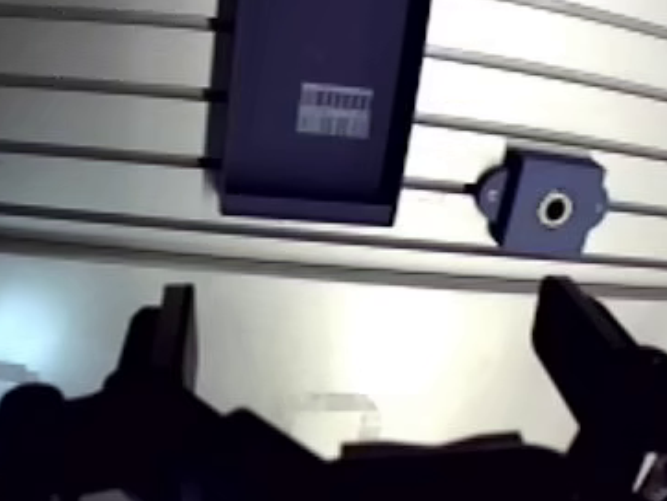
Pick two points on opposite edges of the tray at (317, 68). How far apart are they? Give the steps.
Real size ~ 14.0 cm
Edges: (213, 57), (417, 80)
Size in pixels = sqrt((417 - 213)**2 + (80 - 57)**2) = 205 px
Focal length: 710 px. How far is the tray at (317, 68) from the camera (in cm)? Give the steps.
Distance from the camera = focal length * real size / size in pixels = 710 * 14.0 / 205 = 48.5 cm
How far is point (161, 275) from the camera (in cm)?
52.8
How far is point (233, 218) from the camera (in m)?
0.525
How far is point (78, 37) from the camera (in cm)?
46.4
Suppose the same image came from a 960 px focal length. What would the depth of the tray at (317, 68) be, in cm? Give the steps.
Distance from the camera = focal length * real size / size in pixels = 960 * 14.0 / 205 = 65.6 cm
